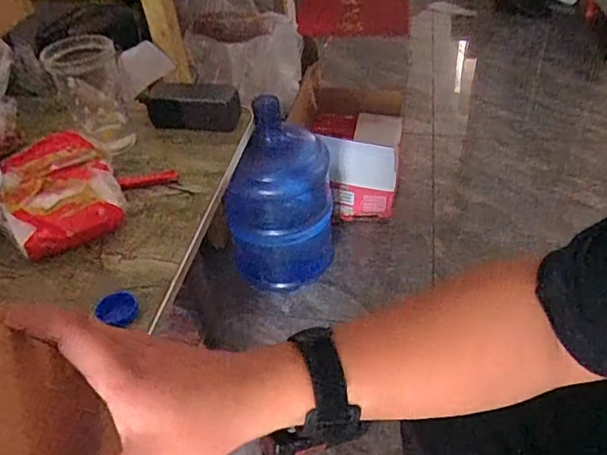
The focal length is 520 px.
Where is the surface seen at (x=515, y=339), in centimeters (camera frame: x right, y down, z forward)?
(14.4, 7.6, 34.3)

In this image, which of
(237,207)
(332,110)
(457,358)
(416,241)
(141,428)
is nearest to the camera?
(141,428)

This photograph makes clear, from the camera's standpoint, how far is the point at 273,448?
1.151 feet

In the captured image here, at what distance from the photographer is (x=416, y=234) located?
4.506 ft

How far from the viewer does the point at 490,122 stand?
5.476 feet

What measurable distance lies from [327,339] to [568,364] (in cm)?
17.6

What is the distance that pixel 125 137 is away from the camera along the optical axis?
759mm

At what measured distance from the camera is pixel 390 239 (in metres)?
1.356

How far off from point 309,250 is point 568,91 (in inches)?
50.69

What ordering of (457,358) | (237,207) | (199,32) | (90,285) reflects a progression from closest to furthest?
(457,358), (90,285), (237,207), (199,32)

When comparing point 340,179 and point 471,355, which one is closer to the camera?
point 471,355

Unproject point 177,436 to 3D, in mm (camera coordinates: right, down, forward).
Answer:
(-70, 116, 288)

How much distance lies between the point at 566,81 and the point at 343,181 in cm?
111.0

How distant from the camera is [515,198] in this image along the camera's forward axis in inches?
56.84

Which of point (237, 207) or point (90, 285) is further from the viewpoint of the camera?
point (237, 207)

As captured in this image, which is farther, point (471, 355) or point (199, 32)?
point (199, 32)

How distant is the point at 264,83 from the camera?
55.51 inches

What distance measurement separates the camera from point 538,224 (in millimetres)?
1371

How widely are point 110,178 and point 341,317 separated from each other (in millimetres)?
677

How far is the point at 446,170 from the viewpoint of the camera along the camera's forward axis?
5.285 ft

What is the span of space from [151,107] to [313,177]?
16.16 inches

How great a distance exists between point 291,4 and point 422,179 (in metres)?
0.990

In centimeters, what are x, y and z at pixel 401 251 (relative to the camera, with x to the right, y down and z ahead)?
(25.4, 6.2, 133.2)
